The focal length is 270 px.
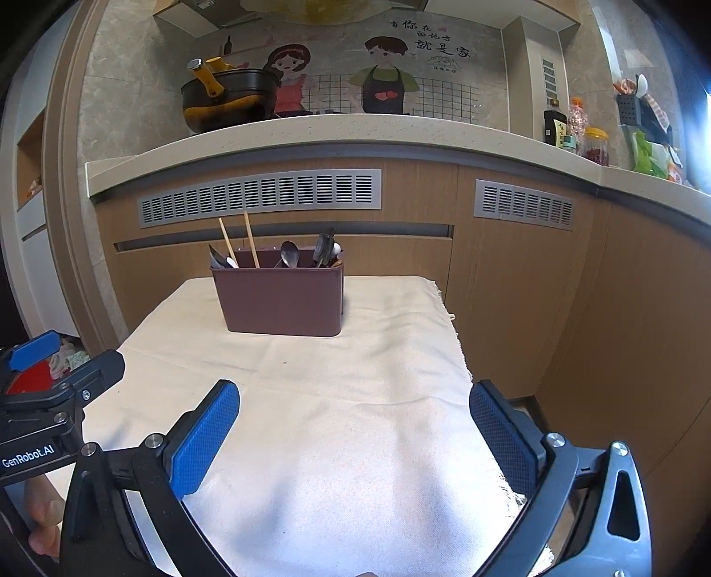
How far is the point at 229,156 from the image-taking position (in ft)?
1.502

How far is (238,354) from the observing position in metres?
0.342

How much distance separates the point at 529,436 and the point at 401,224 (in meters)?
0.501

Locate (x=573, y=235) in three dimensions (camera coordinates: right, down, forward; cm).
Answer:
(54.0, -16.4, 49.9)

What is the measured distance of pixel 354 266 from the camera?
0.562 metres

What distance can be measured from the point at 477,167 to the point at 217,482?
2.051ft

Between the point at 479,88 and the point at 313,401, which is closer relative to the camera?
the point at 313,401

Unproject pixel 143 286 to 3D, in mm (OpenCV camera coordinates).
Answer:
(-583, -43, 596)

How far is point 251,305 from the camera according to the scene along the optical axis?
0.362 metres

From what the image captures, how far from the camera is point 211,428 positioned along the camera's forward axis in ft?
0.273

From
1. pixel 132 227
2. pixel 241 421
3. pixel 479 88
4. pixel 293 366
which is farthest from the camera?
pixel 479 88

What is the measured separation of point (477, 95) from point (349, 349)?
44.00 inches

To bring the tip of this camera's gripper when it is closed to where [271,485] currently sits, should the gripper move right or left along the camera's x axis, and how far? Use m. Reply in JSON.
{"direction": "left", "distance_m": 0.071}

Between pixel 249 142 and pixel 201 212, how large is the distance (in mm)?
191

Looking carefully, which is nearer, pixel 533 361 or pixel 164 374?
pixel 164 374

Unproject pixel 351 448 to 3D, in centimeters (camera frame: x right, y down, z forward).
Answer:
(-0.2, 13.4, 22.4)

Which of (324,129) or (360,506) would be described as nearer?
(360,506)

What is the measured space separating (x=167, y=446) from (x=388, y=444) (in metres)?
0.207

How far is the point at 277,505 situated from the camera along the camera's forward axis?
16.8cm

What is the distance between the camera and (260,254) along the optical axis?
1.326ft

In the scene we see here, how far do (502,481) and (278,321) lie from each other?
334mm

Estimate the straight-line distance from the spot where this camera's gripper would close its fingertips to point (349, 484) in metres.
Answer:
0.131

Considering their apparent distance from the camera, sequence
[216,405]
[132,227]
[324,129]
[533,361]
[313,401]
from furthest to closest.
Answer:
1. [533,361]
2. [132,227]
3. [324,129]
4. [313,401]
5. [216,405]

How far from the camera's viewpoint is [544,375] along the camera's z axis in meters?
0.705

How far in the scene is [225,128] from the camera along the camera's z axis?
0.408 meters

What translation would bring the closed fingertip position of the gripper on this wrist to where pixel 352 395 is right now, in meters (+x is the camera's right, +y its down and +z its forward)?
(-0.003, 0.065, 0.155)

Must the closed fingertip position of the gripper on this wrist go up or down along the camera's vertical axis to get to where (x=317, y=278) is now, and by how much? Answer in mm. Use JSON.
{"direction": "up", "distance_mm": 65}
